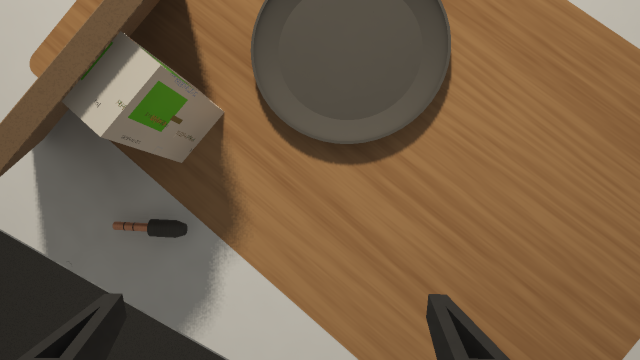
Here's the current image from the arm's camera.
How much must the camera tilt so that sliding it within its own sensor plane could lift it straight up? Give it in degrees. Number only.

81

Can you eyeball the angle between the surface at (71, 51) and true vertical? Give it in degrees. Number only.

58

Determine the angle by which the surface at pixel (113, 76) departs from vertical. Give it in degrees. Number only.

90

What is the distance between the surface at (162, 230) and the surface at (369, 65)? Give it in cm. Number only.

20

